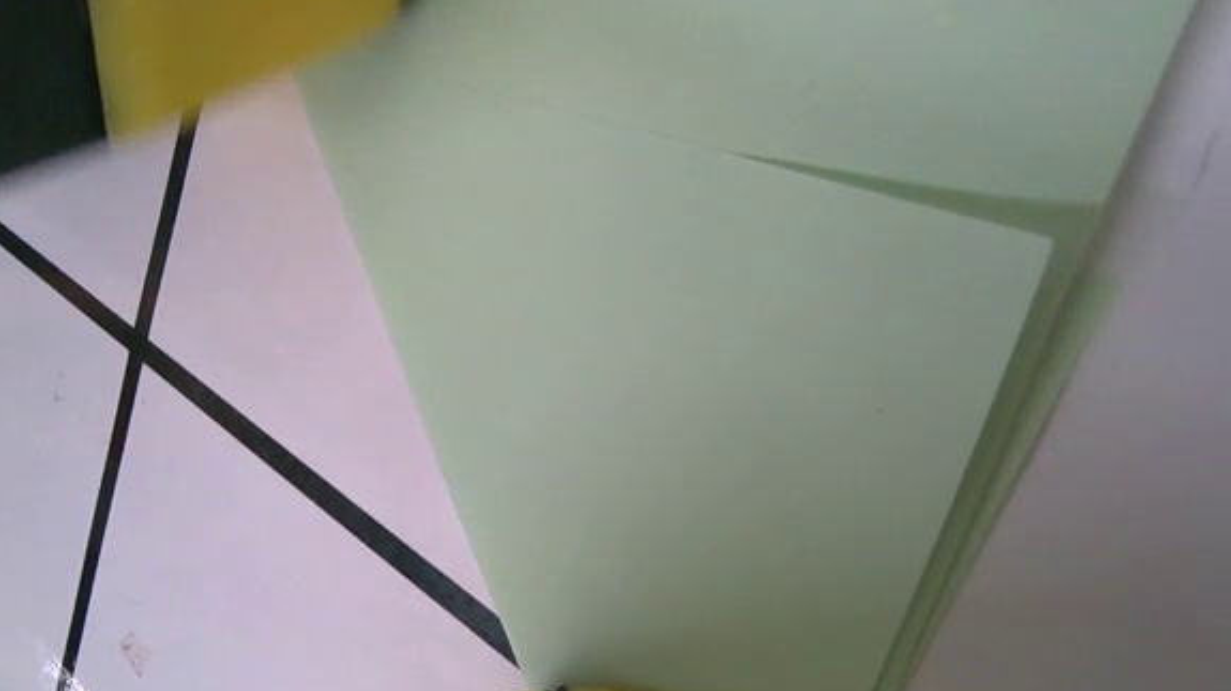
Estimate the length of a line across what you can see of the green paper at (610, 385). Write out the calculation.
Real span ≈ 5.9 cm
Endpoints: (524, 667), (685, 143)
Apparent span = √((685 − 524)² + (667 − 143)²) = 548 px
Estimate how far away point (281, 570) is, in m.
0.119
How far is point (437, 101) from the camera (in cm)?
9.5
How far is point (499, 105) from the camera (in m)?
0.091
